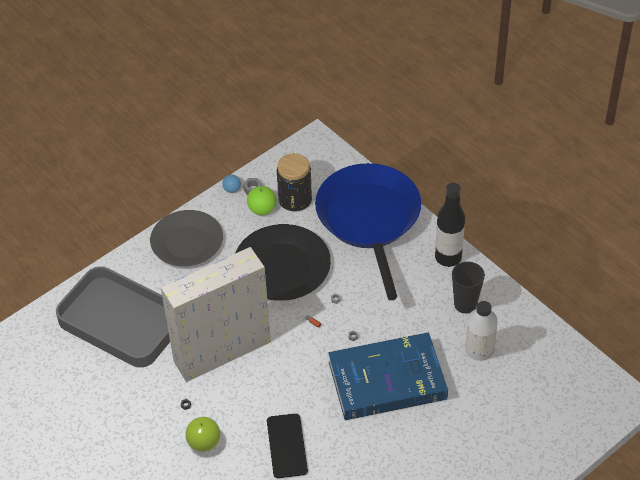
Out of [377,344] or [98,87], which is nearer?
[377,344]

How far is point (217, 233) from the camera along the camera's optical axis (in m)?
3.296

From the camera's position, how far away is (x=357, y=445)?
2957mm

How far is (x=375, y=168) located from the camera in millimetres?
3380

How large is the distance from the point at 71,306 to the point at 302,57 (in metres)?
1.834

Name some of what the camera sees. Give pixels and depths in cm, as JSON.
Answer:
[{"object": "plate", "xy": [289, 259], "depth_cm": 325.9}, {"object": "tray", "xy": [116, 316], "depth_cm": 317.1}]

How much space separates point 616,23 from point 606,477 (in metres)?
1.733

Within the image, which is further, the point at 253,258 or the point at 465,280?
the point at 465,280

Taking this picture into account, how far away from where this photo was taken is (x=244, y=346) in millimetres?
3081

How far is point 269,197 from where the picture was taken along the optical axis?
10.850 feet

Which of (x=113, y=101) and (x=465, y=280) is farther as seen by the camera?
(x=113, y=101)

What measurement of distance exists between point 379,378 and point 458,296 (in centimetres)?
25.8

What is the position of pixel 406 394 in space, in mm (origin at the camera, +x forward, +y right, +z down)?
(2989, 177, 315)

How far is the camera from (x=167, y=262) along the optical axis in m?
3.241

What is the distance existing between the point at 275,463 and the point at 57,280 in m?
1.507

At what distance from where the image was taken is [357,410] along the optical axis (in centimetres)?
297.6

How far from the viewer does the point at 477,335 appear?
3014mm

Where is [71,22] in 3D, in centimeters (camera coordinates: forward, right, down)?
(492.8, -83.7, -73.2)
